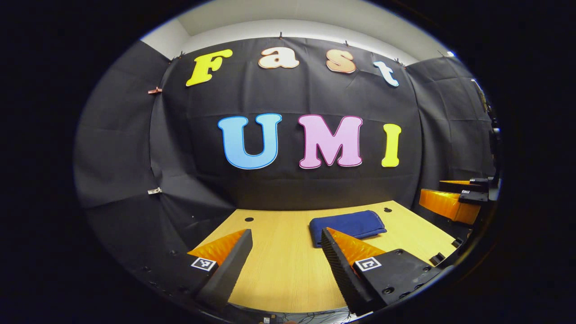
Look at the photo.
i need the depth for the jeans at 347,225
Give it in centimetres.
=> 54.8 centimeters
Quick check: how far is the jeans at 347,225 from the point at 393,112? Give it in centimetres.
=> 79.9 centimeters
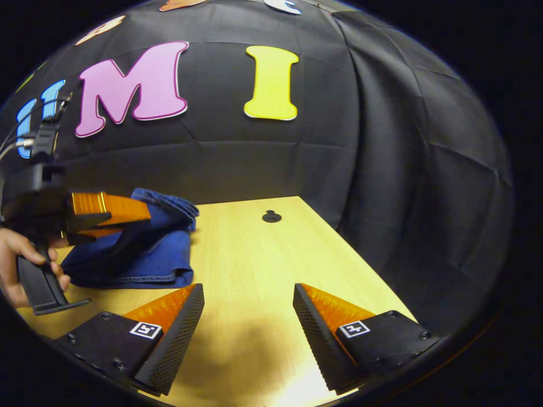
i need the depth for the jeans at 145,254
Give it in centimetres.
=> 25.4 centimeters
Quick check: how far is the counter at 247,260 from the jeans at 145,254? Give it in centimetres.
=> 19.3 centimeters
